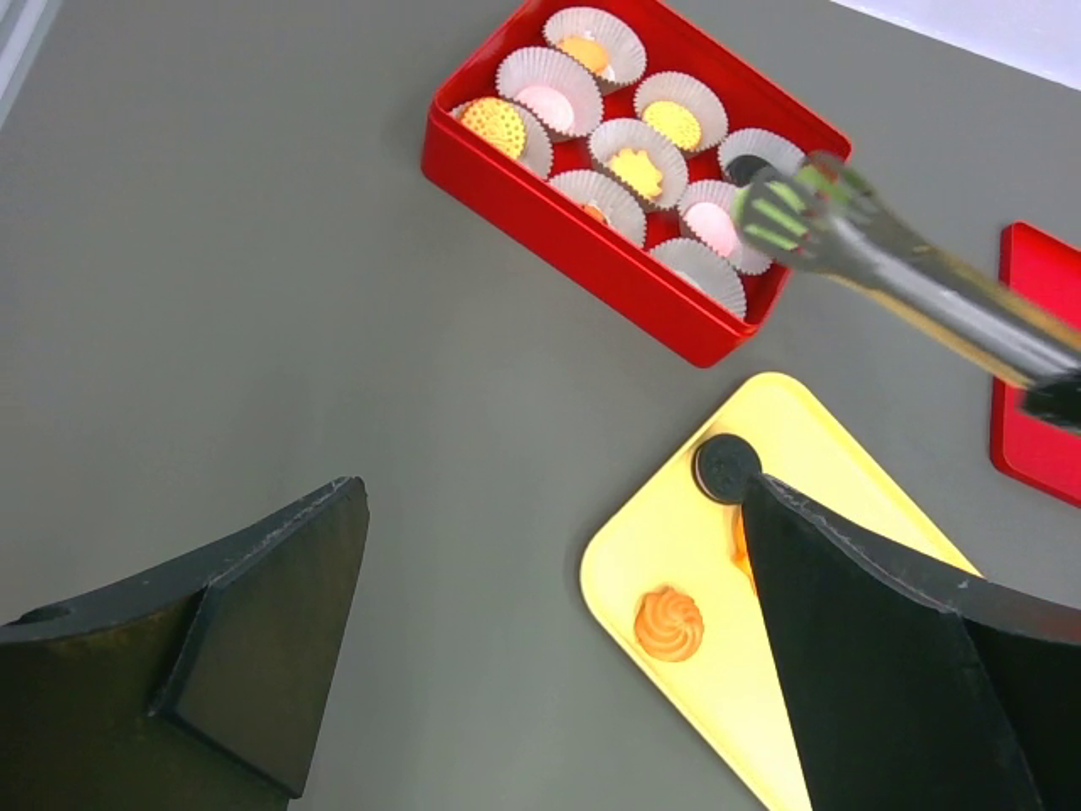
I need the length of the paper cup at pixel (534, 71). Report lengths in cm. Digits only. 8.0
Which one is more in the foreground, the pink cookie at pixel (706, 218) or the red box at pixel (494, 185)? red box
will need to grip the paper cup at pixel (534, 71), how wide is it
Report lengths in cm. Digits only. 5.0
